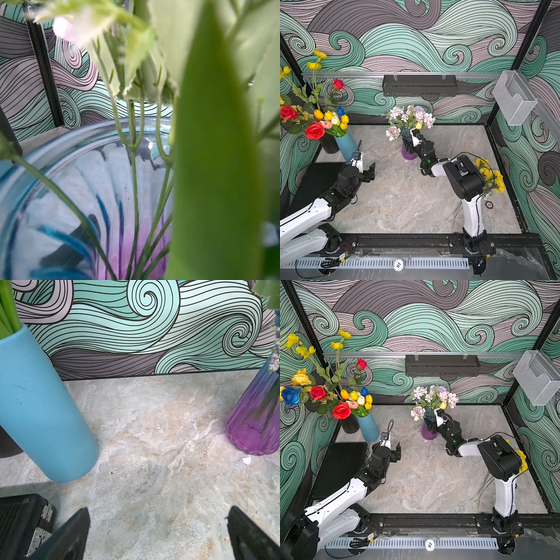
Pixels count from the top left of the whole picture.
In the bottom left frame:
In this photo, of the spot at pixel (x=278, y=501) and the sky-blue cylindrical vase @ (x=17, y=401), the one closer to the camera is the sky-blue cylindrical vase @ (x=17, y=401).
Measured in 3D, the distance from the spot at pixel (x=185, y=542) to the sky-blue cylindrical vase @ (x=17, y=401) is 271 millimetres.
Comparing the spot at pixel (x=240, y=402) and the spot at pixel (x=35, y=527), the smaller distance from the camera belongs to the spot at pixel (x=35, y=527).
Relative to the camera, the spot at pixel (x=185, y=542) sits at a depth of 217 millimetres.
The spot at pixel (x=237, y=322) lies at a distance from the spot at pixel (x=54, y=451) of about 568 millimetres.
The camera is separated from the spot at pixel (x=54, y=451) by 245 millimetres.
Between the spot at pixel (x=223, y=409) and the spot at pixel (x=237, y=322), the more distant from the lens is the spot at pixel (x=237, y=322).
